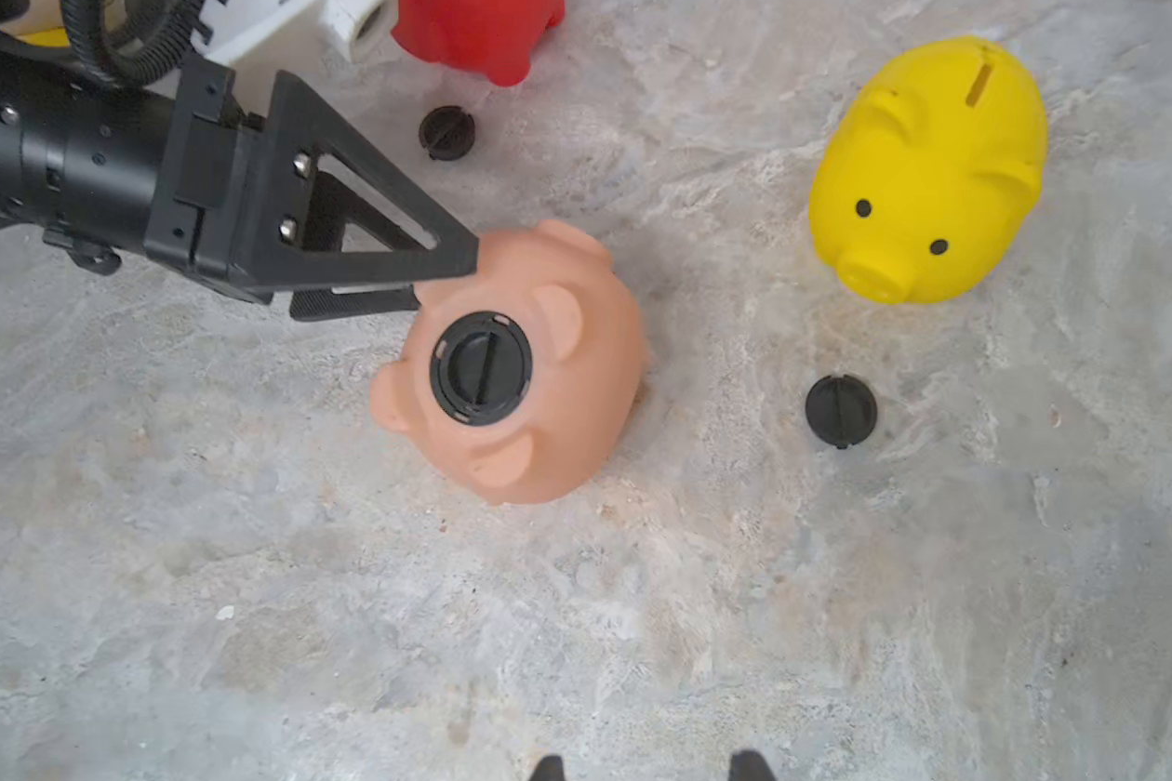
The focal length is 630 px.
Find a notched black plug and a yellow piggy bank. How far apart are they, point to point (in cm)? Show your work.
Notched black plug: pixel (482, 369), depth ~ 25.4 cm
Yellow piggy bank: pixel (933, 169), depth ~ 26.7 cm
Gap across the image ~ 20.5 cm
Depth gap = 26.7 - 25.4 = 1.3 cm
Distance = sqrt(gap across the image**2 + depth gap**2) = sqrt(20.5**2 + 1.3**2) = 20.5 cm
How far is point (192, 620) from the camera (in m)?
0.32
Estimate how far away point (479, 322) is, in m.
0.26
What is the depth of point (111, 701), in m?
0.31
